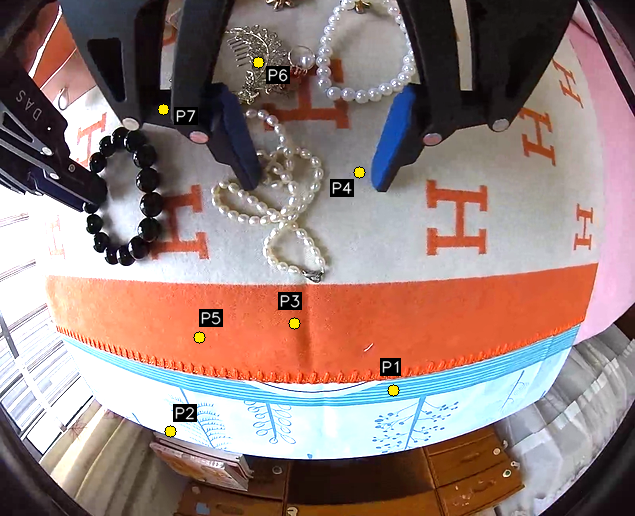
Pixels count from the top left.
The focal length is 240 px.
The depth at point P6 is 10 centimeters.
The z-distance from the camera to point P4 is 12 centimeters.
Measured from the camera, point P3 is 14 centimeters away.
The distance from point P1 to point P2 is 26 centimeters.
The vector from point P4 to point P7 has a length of 10 centimeters.
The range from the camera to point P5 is 15 centimeters.
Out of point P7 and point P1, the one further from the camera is point P1.
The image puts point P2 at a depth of 18 centimeters.
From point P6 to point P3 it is 15 centimeters.
